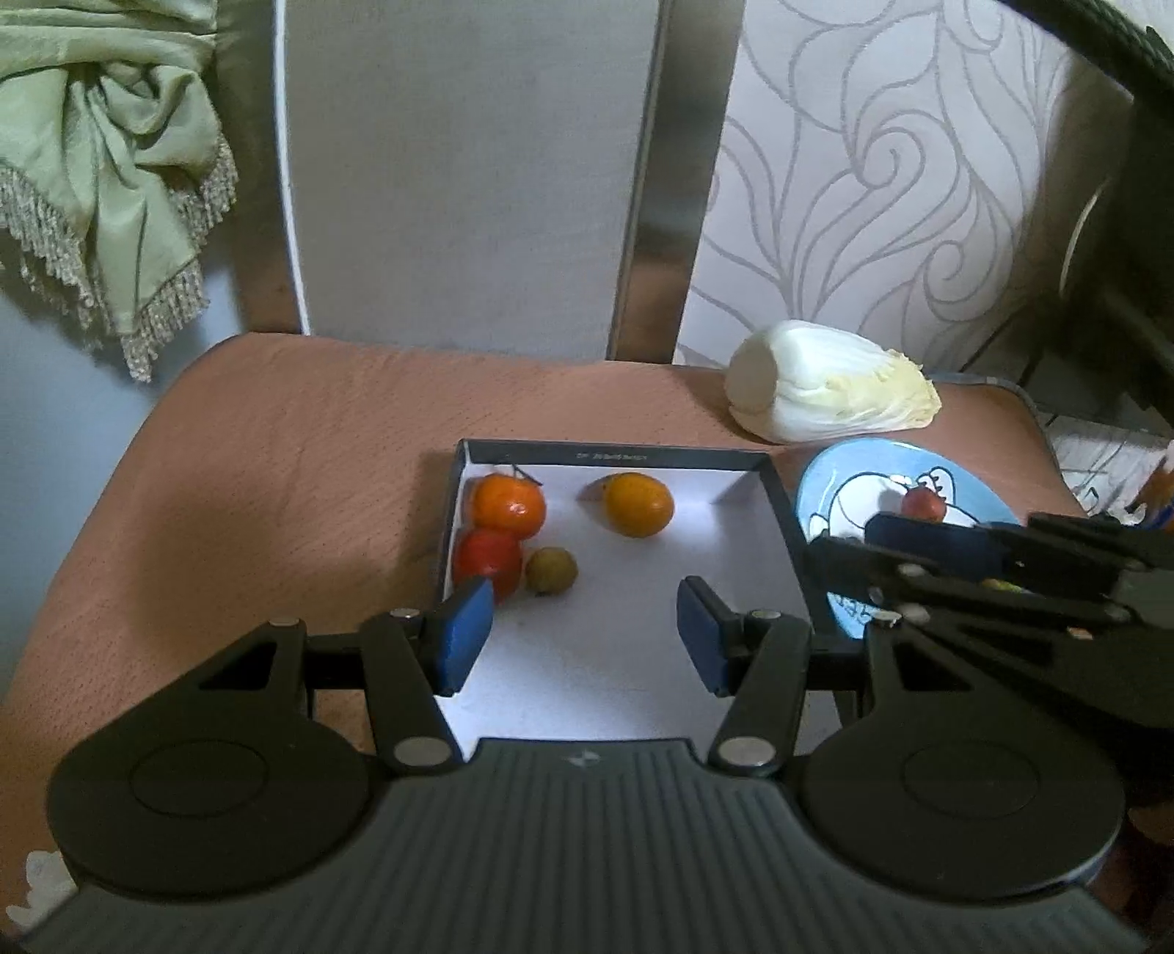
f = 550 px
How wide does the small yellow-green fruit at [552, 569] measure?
2.5 centimetres.
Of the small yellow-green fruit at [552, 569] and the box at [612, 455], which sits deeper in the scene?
The box.
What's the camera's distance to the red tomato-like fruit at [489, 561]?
23.6 centimetres.
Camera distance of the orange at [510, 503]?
25.8 centimetres.
